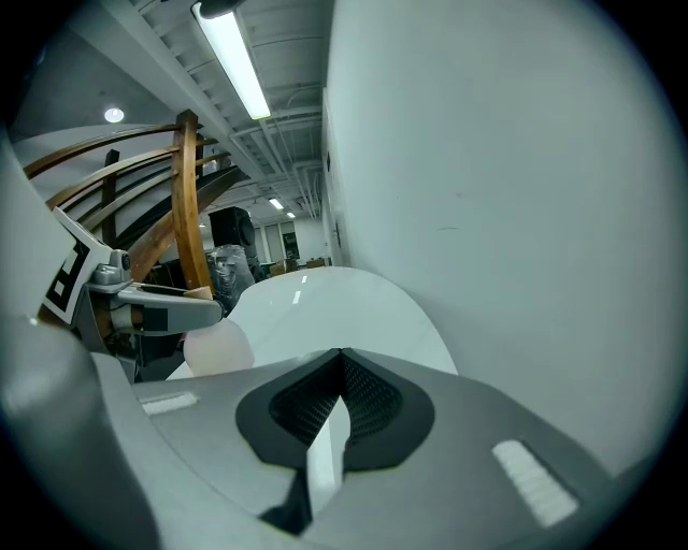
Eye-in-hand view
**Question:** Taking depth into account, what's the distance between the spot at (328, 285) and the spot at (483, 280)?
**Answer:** About 52.0 cm apart.

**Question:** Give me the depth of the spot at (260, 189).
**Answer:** 300.7 cm from the camera.

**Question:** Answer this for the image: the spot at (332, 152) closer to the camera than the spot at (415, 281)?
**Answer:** No

